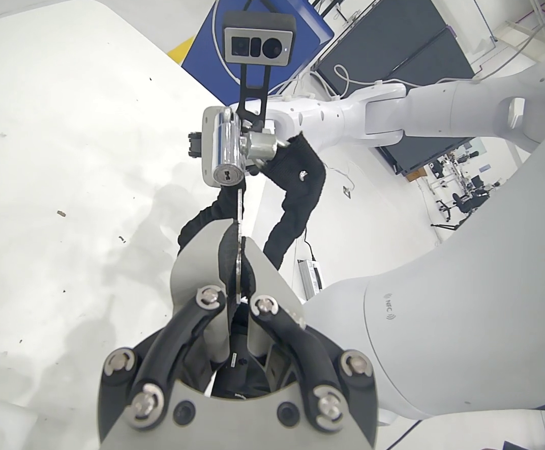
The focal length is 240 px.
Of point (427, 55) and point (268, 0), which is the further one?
point (427, 55)

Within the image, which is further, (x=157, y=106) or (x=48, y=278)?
(x=157, y=106)

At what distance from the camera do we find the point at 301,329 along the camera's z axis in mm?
83

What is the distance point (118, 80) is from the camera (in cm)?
45.6

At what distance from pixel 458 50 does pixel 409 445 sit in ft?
14.320

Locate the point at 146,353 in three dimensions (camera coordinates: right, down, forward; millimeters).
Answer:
(-40, 41, 69)

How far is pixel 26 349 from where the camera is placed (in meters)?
0.198

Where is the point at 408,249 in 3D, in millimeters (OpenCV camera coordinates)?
(1767, 319, 3365)

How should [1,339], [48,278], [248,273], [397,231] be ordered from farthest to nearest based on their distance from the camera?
[397,231] → [48,278] → [1,339] → [248,273]

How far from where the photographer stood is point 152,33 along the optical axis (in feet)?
5.538

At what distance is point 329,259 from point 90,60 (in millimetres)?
1794

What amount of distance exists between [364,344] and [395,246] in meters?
3.015

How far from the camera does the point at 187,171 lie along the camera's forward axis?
472 millimetres

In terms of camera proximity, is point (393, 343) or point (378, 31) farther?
point (378, 31)

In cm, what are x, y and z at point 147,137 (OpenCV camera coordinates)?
(-23.7, -16.9, 44.2)

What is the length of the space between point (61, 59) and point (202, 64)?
2.693 feet

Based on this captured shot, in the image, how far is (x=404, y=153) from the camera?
4425 millimetres

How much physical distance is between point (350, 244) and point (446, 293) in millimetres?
2048

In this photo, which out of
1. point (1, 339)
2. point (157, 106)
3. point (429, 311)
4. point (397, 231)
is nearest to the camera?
point (1, 339)

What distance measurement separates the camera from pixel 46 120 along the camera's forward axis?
31.9cm

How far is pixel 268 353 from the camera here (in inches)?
3.36

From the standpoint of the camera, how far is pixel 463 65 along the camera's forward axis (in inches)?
134.22

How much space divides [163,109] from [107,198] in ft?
0.892
